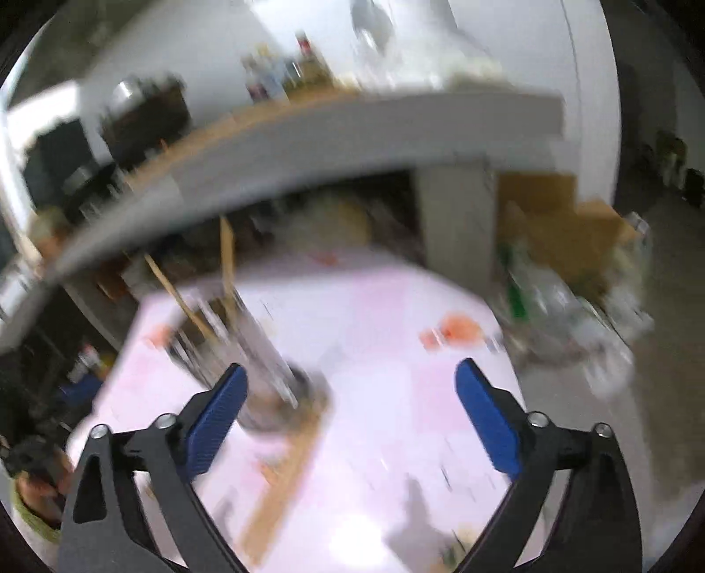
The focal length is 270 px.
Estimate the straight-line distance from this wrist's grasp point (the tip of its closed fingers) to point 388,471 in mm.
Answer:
197

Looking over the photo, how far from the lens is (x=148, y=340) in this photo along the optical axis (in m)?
0.503

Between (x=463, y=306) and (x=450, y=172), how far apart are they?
213 millimetres

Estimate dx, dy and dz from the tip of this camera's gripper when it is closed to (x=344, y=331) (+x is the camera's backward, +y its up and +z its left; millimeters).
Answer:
(-279, -24, 8)

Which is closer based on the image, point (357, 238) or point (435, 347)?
point (435, 347)

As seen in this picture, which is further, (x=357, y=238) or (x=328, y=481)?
(x=357, y=238)

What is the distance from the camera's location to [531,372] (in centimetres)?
68.3

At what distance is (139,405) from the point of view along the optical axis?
36.9 cm

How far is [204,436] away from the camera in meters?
0.070

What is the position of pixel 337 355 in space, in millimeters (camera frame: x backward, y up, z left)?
(-378, -91, 16)

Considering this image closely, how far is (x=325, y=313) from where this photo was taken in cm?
44.4

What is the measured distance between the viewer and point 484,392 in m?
0.086

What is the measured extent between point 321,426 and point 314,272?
30.6 cm

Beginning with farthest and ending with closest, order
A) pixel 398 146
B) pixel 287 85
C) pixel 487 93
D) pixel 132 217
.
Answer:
1. pixel 287 85
2. pixel 132 217
3. pixel 398 146
4. pixel 487 93

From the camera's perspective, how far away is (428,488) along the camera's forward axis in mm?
215

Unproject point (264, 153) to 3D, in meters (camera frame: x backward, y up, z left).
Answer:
(-0.327, 0.191, 0.117)

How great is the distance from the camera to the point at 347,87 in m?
0.282

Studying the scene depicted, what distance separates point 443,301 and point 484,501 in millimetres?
296

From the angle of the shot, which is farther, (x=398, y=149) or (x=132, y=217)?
(x=132, y=217)

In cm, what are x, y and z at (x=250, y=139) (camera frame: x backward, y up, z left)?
(-31.4, 20.9, 13.5)

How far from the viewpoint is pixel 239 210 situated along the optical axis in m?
0.869

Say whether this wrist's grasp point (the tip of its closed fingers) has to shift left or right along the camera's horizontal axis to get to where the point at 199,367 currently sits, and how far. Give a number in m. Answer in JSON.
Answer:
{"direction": "left", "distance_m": 0.143}

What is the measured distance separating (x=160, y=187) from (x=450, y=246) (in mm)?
534

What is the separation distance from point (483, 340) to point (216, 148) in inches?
18.55

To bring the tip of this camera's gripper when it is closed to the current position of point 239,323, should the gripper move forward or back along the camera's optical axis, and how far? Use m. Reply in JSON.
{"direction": "forward", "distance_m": 0.113}

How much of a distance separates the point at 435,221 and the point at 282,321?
31.3cm

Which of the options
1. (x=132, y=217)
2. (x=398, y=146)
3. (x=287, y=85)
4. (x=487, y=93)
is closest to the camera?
(x=487, y=93)
